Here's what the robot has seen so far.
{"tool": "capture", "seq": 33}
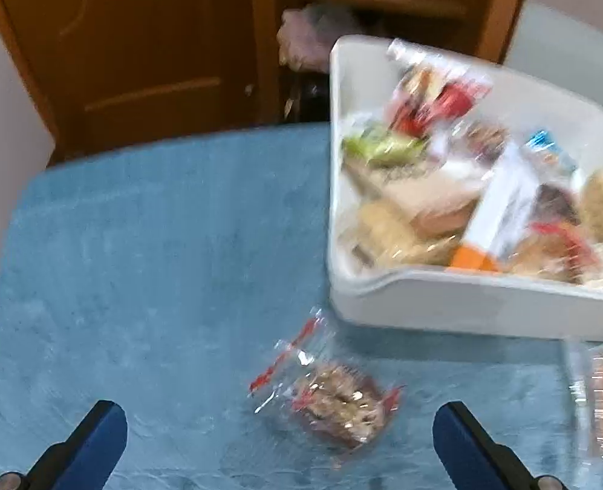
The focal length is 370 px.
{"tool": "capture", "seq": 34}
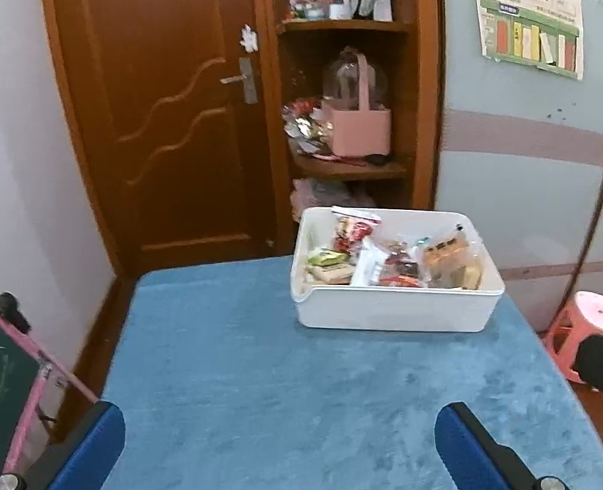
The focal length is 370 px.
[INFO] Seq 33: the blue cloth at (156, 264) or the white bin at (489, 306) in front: The white bin.
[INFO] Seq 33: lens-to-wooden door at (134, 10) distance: 930mm.
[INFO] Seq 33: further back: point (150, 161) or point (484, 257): Point (150, 161).
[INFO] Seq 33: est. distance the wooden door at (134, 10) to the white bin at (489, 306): 1254mm.
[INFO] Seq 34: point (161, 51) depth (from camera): 1269mm.
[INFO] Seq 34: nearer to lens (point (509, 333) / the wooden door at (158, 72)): Point (509, 333).
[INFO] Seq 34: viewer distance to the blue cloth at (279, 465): 361mm.
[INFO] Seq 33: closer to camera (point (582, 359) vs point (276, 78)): Point (582, 359).
